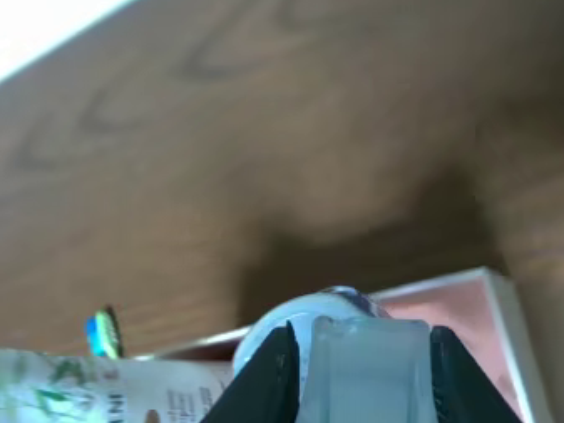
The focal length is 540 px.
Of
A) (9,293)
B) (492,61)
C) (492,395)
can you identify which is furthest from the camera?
(9,293)

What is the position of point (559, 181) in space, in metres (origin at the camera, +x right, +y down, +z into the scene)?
(0.157, -0.017, 0.288)

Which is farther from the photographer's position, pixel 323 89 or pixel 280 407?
pixel 323 89

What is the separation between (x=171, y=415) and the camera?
246 mm

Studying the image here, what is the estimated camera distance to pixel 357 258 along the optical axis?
1.128 ft

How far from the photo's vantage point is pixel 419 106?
341 millimetres

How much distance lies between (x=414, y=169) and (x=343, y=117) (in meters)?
0.065

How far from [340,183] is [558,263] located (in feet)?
0.474

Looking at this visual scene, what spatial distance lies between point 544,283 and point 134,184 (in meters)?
0.316

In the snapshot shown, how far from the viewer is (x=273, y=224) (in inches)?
14.97

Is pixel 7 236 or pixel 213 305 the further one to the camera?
pixel 7 236

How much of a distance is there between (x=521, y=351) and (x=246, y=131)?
253mm

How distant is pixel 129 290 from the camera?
43.5 centimetres

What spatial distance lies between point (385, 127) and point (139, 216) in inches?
8.22

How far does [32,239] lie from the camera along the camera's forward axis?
502 mm

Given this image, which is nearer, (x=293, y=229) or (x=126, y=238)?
(x=293, y=229)

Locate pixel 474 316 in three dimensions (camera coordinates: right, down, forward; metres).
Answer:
(0.085, 0.047, 0.233)

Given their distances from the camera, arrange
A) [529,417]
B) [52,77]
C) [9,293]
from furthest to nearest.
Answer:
[52,77]
[9,293]
[529,417]

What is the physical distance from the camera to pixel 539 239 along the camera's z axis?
0.945ft

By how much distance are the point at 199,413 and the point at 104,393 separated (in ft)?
0.162

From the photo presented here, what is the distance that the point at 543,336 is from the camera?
0.278m

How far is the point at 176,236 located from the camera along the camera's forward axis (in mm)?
422

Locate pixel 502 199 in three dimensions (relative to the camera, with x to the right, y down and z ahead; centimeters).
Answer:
(12.9, -0.7, 30.3)
